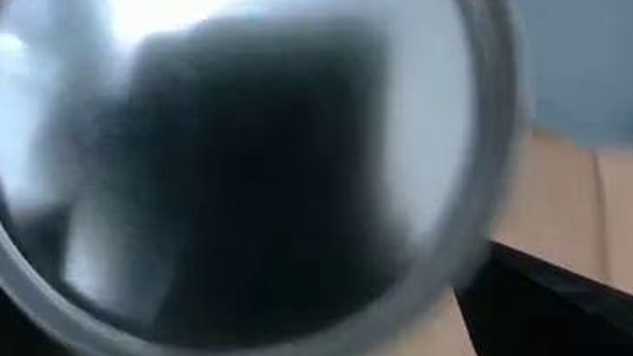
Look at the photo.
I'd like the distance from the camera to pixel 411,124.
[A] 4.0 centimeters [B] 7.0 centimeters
[B] 7.0 centimeters
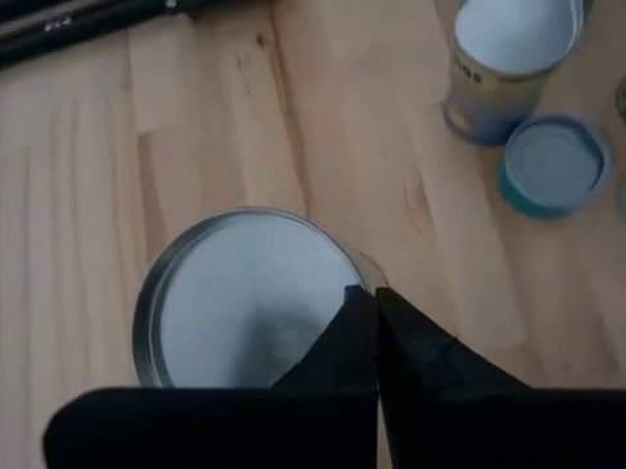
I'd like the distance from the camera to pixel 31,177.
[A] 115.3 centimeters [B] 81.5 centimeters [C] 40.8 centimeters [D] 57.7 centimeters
[C] 40.8 centimeters
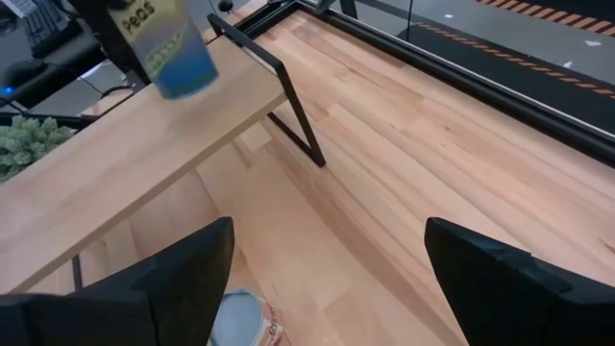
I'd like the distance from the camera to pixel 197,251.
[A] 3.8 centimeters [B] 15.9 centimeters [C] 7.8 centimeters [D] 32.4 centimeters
[C] 7.8 centimeters
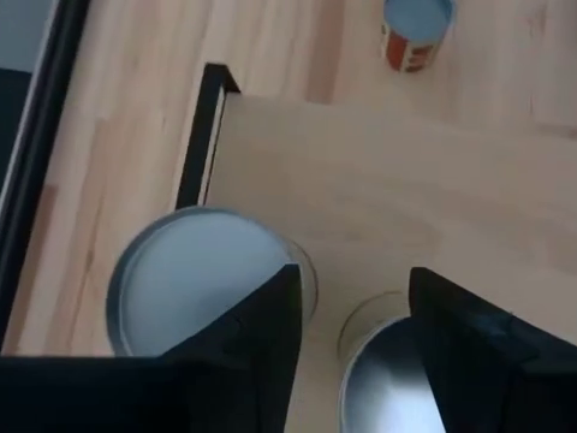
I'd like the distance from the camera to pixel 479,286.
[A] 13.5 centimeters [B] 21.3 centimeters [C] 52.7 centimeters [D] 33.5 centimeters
[B] 21.3 centimeters
